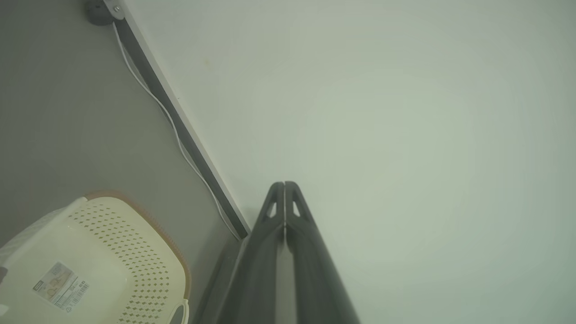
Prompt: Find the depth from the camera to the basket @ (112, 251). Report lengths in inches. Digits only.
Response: 17.9

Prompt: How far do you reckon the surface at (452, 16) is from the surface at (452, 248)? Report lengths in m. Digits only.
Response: 0.831

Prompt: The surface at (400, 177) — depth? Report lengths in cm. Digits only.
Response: 75.0

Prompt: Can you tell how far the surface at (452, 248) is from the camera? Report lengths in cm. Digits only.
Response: 87.8

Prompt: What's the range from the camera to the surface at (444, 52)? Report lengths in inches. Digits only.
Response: 21.1

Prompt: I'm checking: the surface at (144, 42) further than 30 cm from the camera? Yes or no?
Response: yes

